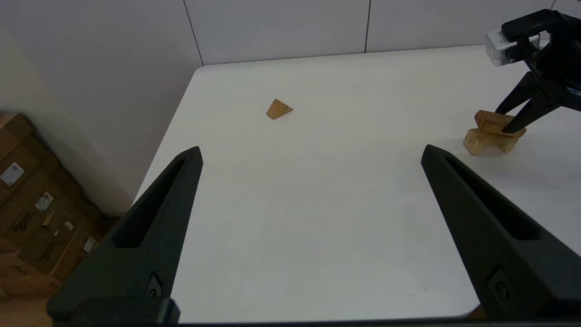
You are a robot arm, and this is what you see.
(1) I want to know how far the arched block seen at (488, 141) is from the camera. Tell me briefly.
Solution: The arched block seen at (488, 141) appears at a camera distance of 41.9 centimetres.
(2) the depth at the surface at (91, 56)? Tell me briefly.
Solution: Looking through the camera, the surface at (91, 56) is about 70.9 centimetres away.
(3) Would you say the surface at (155, 283) sits under 10 centimetres away from the camera? Return a boolean.
Solution: True
(4) Tell me the depth offset from the surface at (31, 30) to the surface at (99, 233). Tell me briefly.
Solution: The extra depth of the surface at (99, 233) over the surface at (31, 30) is 55.3 centimetres.
(5) Check whether the distance from the camera to the surface at (489, 165) is below 68 centimetres. Return a boolean.
Solution: True
(6) Camera distance of the surface at (546, 179)? Tell me briefly.
Solution: The z-distance from the camera to the surface at (546, 179) is 40.3 centimetres.
